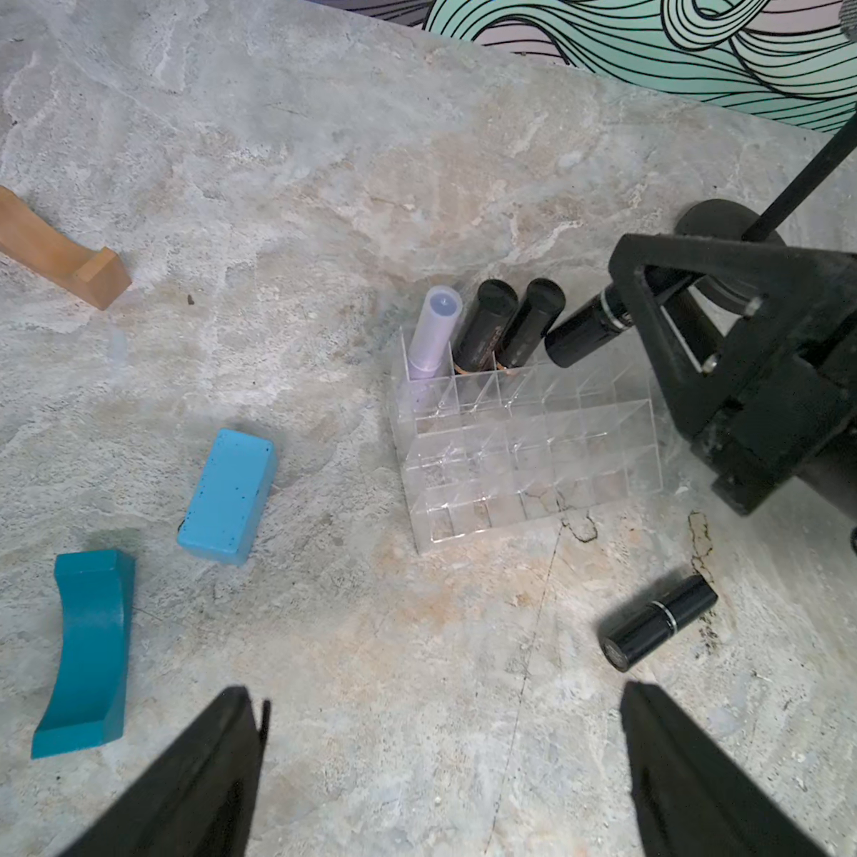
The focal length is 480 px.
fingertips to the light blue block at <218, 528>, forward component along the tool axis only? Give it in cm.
12.2
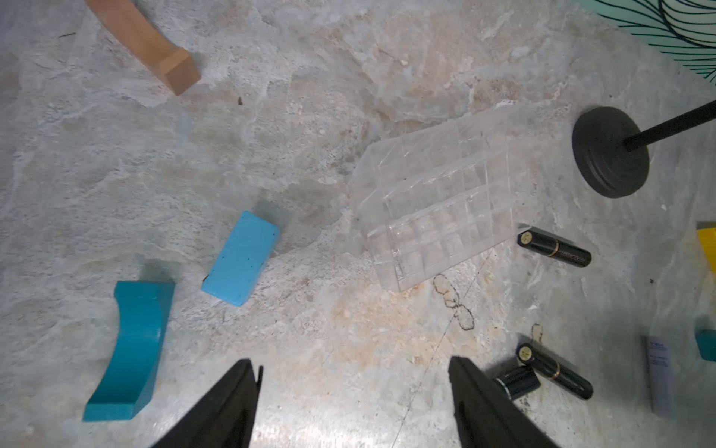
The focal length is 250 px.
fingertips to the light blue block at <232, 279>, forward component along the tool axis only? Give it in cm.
7.4
